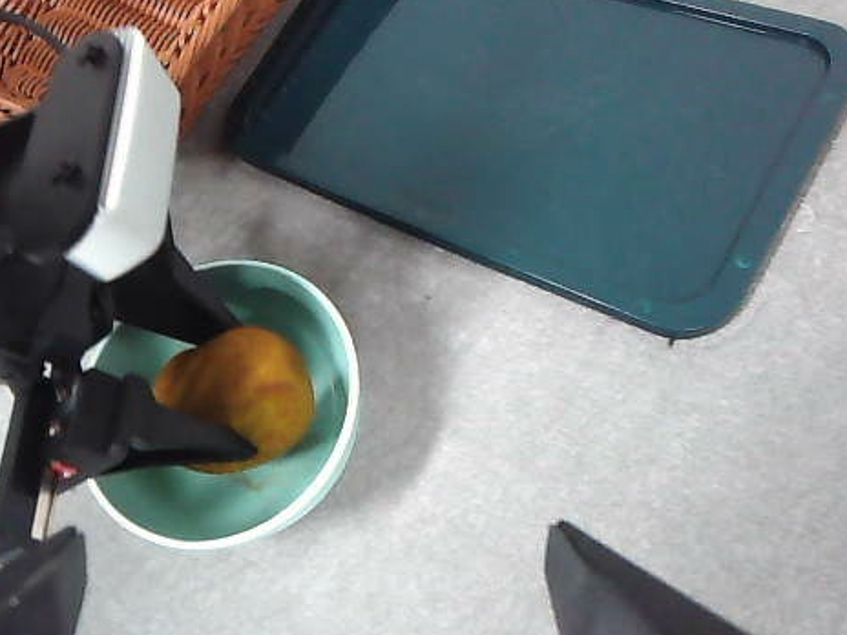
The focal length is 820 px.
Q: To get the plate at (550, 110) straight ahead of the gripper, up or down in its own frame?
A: It's up in the gripper's frame.
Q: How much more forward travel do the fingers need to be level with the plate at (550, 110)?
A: Still 30.3 centimetres.
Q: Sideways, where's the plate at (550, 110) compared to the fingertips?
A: Should be 11.1 centimetres to the right.
